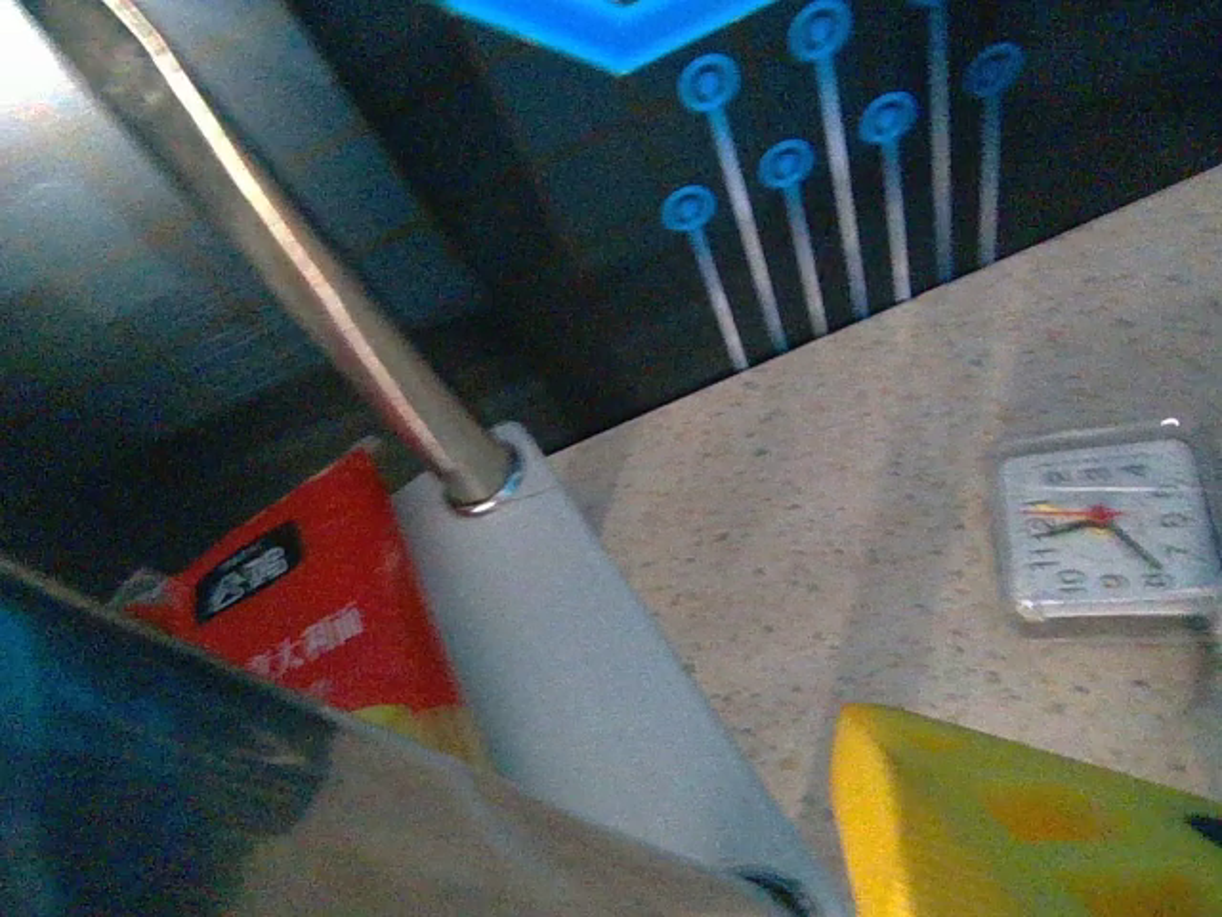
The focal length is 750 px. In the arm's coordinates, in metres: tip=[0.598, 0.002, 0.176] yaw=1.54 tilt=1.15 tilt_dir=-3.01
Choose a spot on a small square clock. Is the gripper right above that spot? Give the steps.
Small square clock: pixel (1108, 526)
Where the gripper would land: (767, 873)
Error right in the image ≈ 0.103 m
Error up in the image ≈ 0.088 m
Image right, in the arm's axes = (cos(yaw), sin(yaw)) = (cos(1.54), sin(1.54)) = (0.031, 1.000)
Image up, in the arm's axes = (-sin(yaw), cos(yaw)) = (-1.000, 0.031)
Move = error right × image right + error up × image up = 0.103 × (0.031, 1.000) + 0.088 × (-1.000, 0.031) = (-0.085, 0.106) m
Goal = tip + move = (0.598, 0.002) + (-0.085, 0.106) = (0.513, 0.108) m
Distance to move = √((-0.085)² + 0.106²) = 0.136 m
Lined up (within 0.02 m)? 0.136 ≥ 0.02, so no
